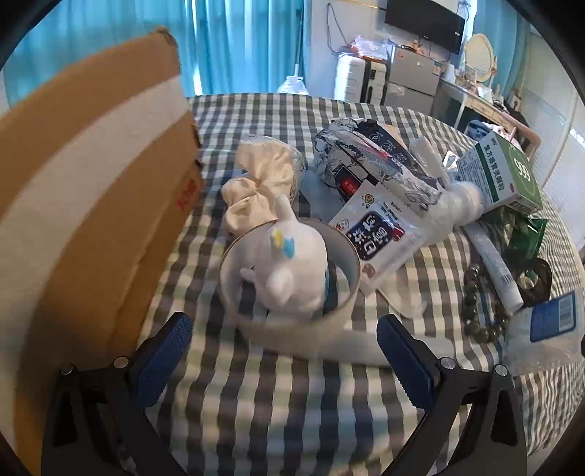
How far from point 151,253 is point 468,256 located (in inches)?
8.35

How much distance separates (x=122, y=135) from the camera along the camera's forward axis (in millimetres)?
66

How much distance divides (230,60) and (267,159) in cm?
191.4

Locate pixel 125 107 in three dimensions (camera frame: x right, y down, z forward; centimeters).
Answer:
(-6.6, -6.0, 6.2)

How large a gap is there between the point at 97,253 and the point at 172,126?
7.9 cm

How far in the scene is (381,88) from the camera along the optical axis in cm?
108.0

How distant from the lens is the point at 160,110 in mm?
85

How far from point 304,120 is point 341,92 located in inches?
56.46

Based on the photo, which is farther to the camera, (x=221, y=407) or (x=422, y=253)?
(x=422, y=253)

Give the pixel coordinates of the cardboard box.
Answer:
[91, 205]

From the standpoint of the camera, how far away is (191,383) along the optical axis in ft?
0.28

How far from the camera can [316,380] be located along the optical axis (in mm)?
89

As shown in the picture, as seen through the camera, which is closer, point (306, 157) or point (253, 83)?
point (306, 157)

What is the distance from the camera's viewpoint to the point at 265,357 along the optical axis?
9.6 cm

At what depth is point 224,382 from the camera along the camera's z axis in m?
0.09

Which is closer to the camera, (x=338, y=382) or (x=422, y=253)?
(x=338, y=382)

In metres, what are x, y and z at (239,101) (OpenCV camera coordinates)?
(-0.056, -0.187, 0.235)

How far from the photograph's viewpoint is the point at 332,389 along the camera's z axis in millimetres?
86
